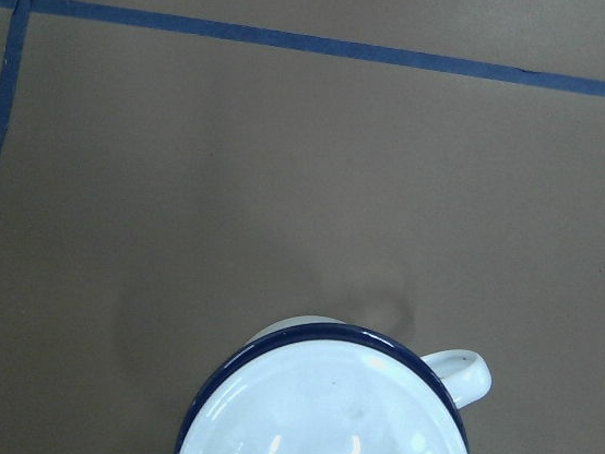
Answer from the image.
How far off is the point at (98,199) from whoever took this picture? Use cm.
It's 29.2 centimetres away.
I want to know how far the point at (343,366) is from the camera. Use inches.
That's 6.8 inches.
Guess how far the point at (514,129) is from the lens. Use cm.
I'd estimate 30.6 centimetres.
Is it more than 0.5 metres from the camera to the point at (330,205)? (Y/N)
N
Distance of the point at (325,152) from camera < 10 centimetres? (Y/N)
N
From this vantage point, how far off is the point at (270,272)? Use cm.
Its depth is about 29.3 centimetres.
